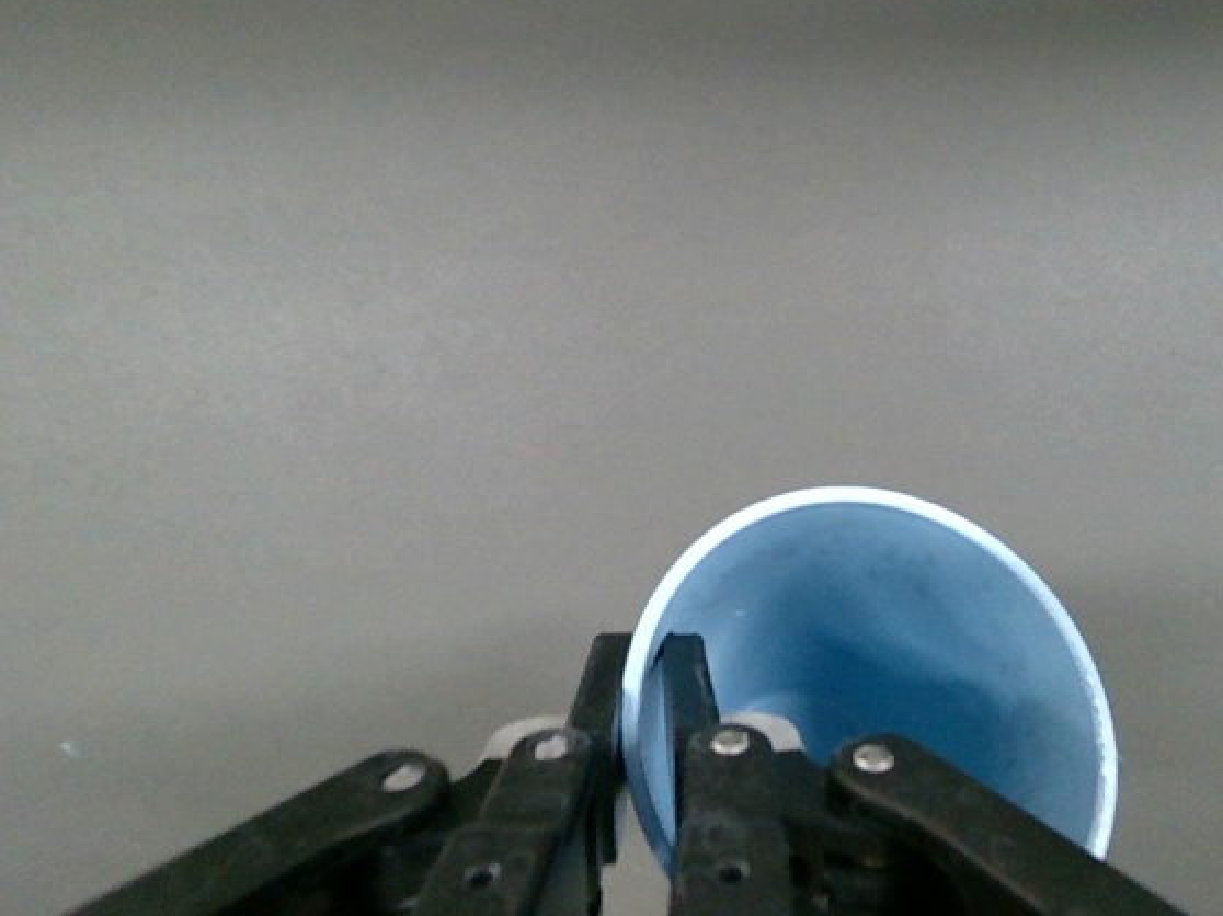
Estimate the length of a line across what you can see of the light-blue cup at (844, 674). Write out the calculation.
Physical size ≈ 8.0 cm
Endpoints: (626, 680), (1095, 668)
Size in pixels = sqrt((1095 - 626)^2 + (680 - 668)^2) = 469 px
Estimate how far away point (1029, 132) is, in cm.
37.8
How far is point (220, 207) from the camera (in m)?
0.371
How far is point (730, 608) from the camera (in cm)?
17.7
